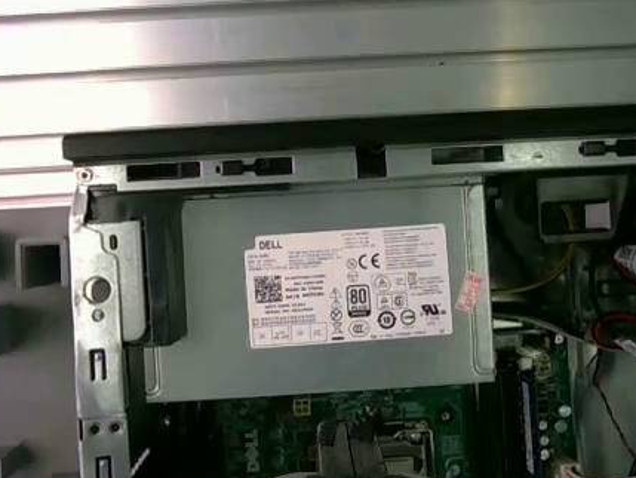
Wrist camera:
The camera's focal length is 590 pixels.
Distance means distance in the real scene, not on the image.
the point at column 153, row 5 / the point at column 417, row 23 distance: 17 centimeters.
estimated depth of the point at column 153, row 5: 38 centimeters.
the point at column 156, row 45 camera depth: 38 centimeters.
the point at column 589, row 432 compared to the point at column 146, row 239, nearer: The point at column 146, row 239.
nearer item, the point at column 417, row 23 vs the point at column 252, row 346: The point at column 252, row 346.
the point at column 492, row 471 depth: 36 centimeters.
